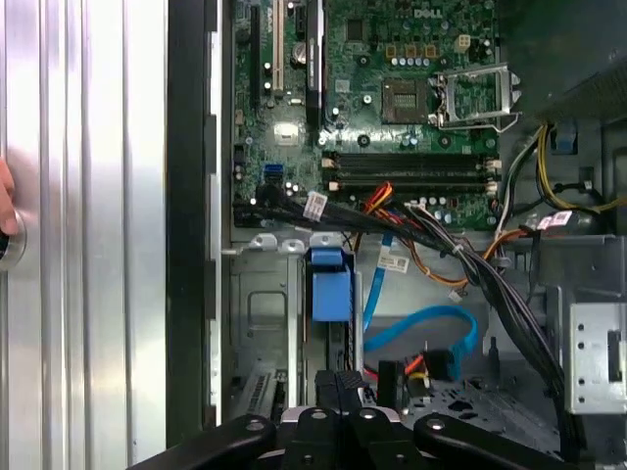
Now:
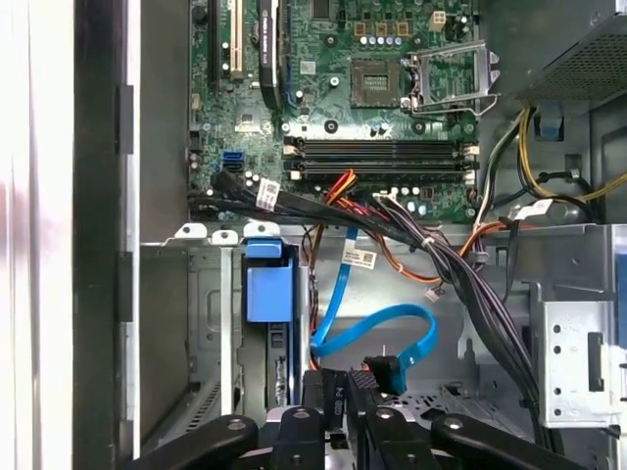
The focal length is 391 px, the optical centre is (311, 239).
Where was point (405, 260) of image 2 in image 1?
[431, 265]
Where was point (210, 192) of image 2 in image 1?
[253, 201]
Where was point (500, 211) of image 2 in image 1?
[518, 218]
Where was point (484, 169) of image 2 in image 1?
[505, 181]
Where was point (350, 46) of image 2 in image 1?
[381, 66]
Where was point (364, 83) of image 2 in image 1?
[395, 101]
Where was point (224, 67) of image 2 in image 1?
[266, 85]
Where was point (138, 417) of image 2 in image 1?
[219, 401]
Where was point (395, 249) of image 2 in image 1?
[422, 254]
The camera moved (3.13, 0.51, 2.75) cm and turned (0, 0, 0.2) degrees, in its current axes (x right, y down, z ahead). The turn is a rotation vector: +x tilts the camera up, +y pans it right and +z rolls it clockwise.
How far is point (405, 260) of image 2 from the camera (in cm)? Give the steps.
Match in image 1: (431, 265)
Lens distortion: small
Corrected for the turn = (431, 265) rotated by (0, 0, -0.2) degrees = (431, 265)
Parallax in x = 431 - 405 = 26 px
Pixels from centre = 431 - 311 = 120 px
Depth = (focal length * move right - pixels from centre * move ahead) / parallax = (391 * 3.13 - 120 * 2.75) / 26 = (1223.83 - 330) / 26 = 893.83 / 26 = 34.4 cm
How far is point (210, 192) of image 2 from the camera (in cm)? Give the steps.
Match in image 1: (253, 201)
Lens distortion: small
Corrected for the turn = (253, 201) rotated by (0, 0, -0.2) degrees = (253, 201)
Parallax in x = 253 - 210 = 43 px
Pixels from centre = 253 - 311 = -58 px
Depth = (focal length * move right - pixels from centre * move ahead) / parallax = (391 * 3.13 - (-58) * 2.75) / 43 = (1223.83 - (-159.5)) / 43 = 1383.33 / 43 = 32.2 cm
